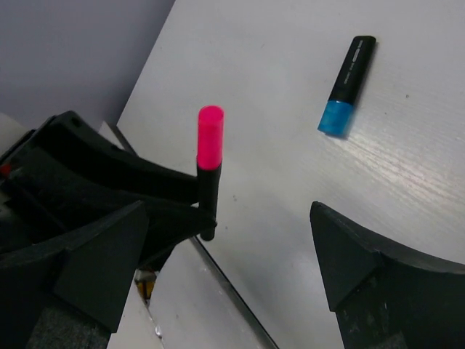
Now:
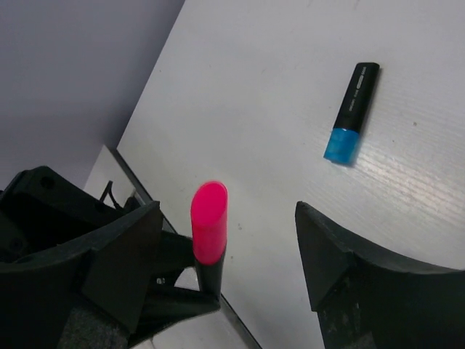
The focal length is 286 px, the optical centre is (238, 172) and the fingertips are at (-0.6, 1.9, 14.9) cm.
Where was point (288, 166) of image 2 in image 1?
[283, 139]
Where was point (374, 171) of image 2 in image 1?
[366, 142]
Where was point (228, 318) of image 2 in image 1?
[221, 285]
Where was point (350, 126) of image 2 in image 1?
[344, 98]
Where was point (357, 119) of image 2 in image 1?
[351, 92]
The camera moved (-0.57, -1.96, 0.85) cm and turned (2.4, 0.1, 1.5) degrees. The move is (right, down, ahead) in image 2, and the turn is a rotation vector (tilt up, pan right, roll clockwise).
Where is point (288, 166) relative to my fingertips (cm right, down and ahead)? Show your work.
In image 1: (283, 139)
Lens distortion: small
Corrected for the turn = (283, 139) rotated by (-2.4, -0.1, -1.5) degrees = (282, 150)
Parallax in y = 150 - 166 = -16 px
Pixels from centre = 150 - 172 = -22 px
Depth = (focal length × move down - pixels from centre × move ahead) / parallax = (286 × (-1.96) - (-22) × 0.85) / (-16) = (-560.56 - (-18.7)) / (-16) = -541.86 / (-16) = 33.9 cm
Right of the camera = (x - centre x) × depth / focal length = (288 - 238) × 33.9 / 286 = 5.9 cm
Down from the camera = (y - centre y) × depth / focal length = (166 - 172) × 33.9 / 286 = -0.7 cm
Offset = (right, down, depth) - fingertips = (5.9, -0.7, 33.9) - (-0.6, 1.9, 14.9) = (6.5, -2.6, 19.0) cm
Would closing now pinch that exact spot? no
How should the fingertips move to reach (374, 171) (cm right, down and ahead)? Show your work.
In image 1: (366, 142)
Lens distortion: small
Corrected for the turn = (366, 142) rotated by (-2.4, -0.1, -1.5) degrees = (364, 151)
Parallax in y = 151 - 171 = -20 px
Pixels from centre = 151 - 172 = -21 px
Depth = (focal length × move down - pixels from centre × move ahead) / parallax = (286 × (-1.96) - (-21) × 0.85) / (-20) = (-560.56 - (-17.85)) / (-20) = -542.71 / (-20) = 27.1 cm
Right of the camera = (x - centre x) × depth / focal length = (374 - 238) × 27.1 / 286 = 12.9 cm
Down from the camera = (y - centre y) × depth / focal length = (171 - 172) × 27.1 / 286 = -0.1 cm
Offset = (right, down, depth) - fingertips = (12.9, -0.1, 27.1) - (-0.6, 1.9, 14.9) = (13.5, -2.0, 12.2) cm
Would closing now pinch that exact spot? no
